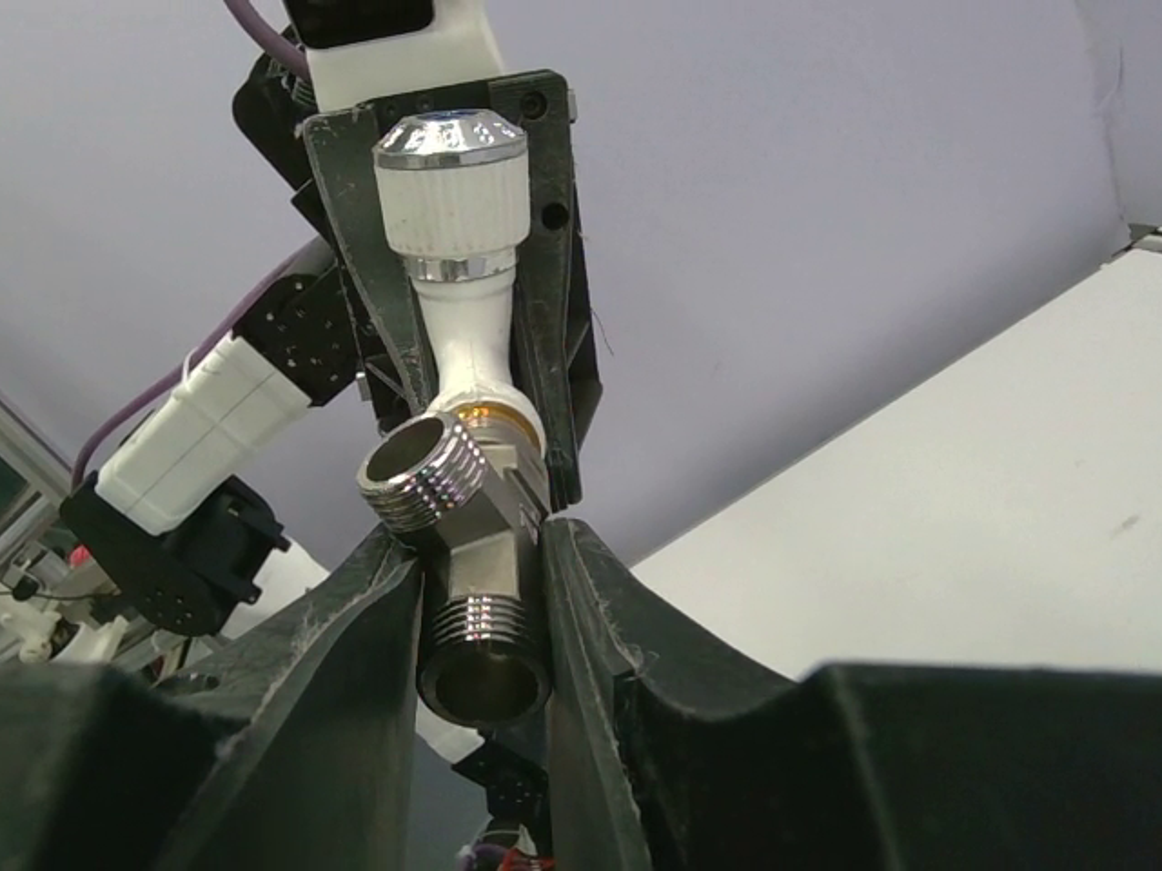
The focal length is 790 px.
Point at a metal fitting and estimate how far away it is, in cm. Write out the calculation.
Pixel: (452, 476)
Endpoints: (432, 412), (523, 716)
Size in the image = sqrt((523 - 432)^2 + (716 - 412)^2) = 317 px
Real size: about 5.2 cm
Depth = focal length * real size / size in the image = 790 * 5.2 / 317 = 13.0 cm
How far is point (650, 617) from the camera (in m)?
0.091
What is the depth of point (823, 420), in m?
0.861
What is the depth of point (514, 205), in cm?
18.7
